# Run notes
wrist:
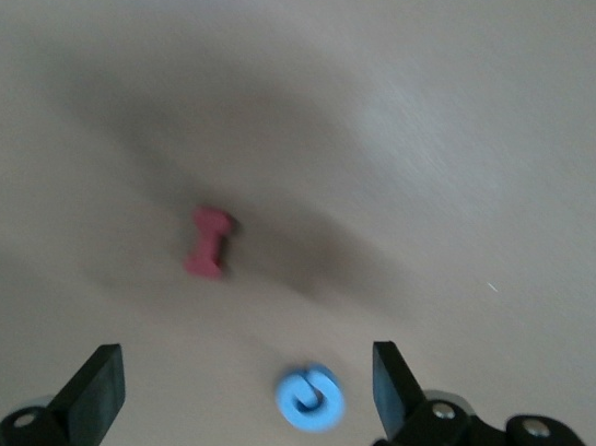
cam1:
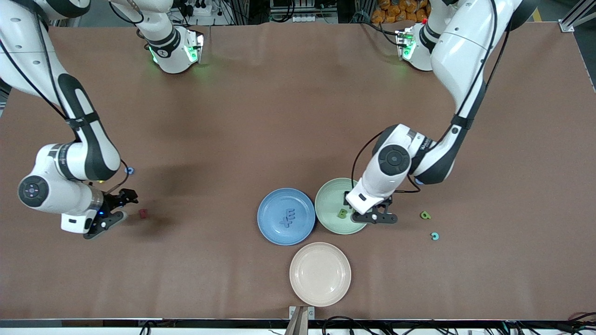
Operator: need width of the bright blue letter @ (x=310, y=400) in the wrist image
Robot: 3.2 cm
